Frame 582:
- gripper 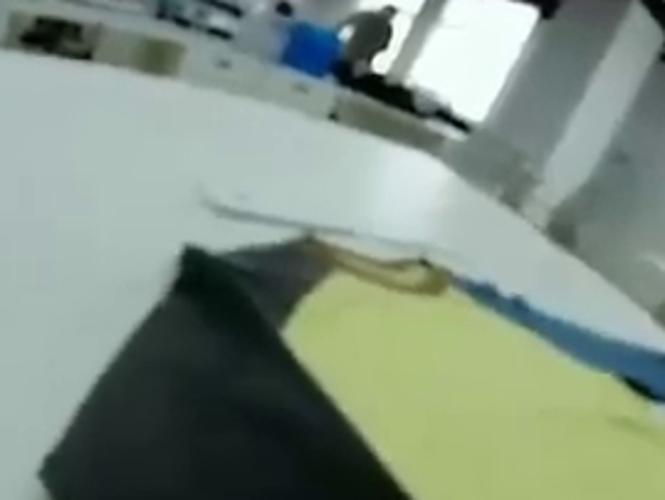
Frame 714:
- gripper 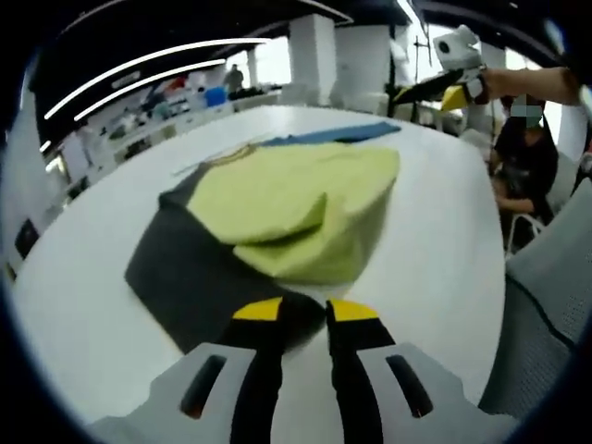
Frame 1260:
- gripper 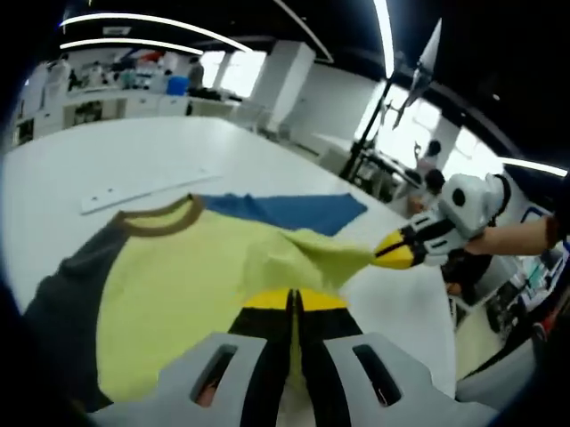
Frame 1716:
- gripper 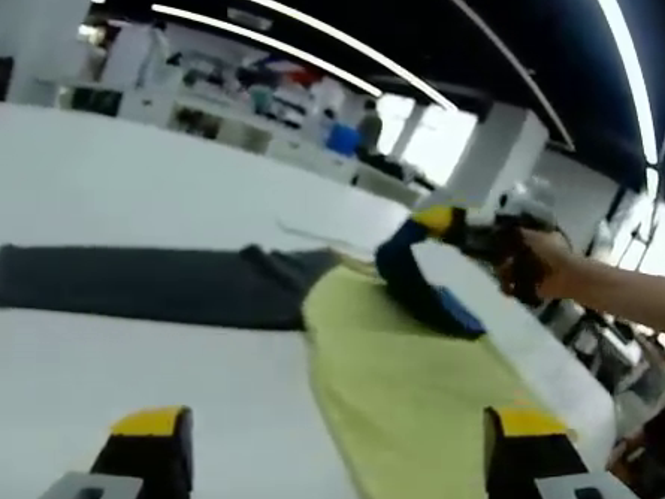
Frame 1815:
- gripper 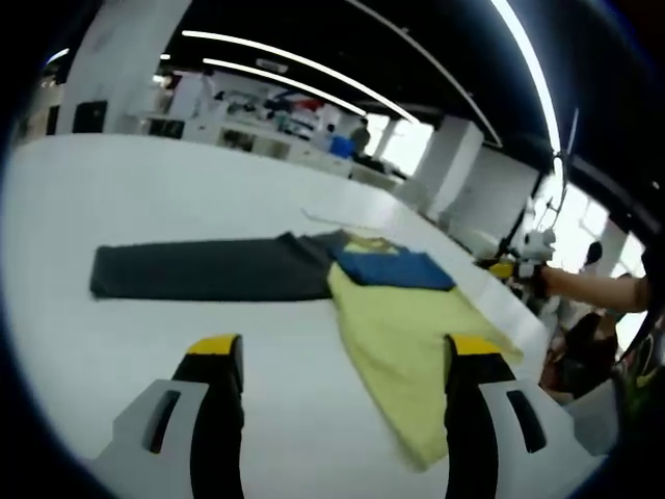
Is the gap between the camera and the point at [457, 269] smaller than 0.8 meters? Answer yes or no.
Yes
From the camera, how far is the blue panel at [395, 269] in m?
0.41 meters
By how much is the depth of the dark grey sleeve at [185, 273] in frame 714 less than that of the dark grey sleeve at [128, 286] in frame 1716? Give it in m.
0.09 meters
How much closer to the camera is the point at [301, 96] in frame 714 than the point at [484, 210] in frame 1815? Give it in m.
1.60 meters
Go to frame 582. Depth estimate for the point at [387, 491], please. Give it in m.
0.16 meters
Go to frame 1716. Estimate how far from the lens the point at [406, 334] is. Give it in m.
0.37 meters
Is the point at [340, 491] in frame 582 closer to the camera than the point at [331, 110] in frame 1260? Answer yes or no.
Yes
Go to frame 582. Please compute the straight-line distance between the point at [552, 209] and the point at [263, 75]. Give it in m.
2.67 meters
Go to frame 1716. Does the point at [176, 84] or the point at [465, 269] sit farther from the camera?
The point at [176, 84]
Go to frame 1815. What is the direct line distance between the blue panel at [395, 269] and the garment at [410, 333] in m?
0.16 meters
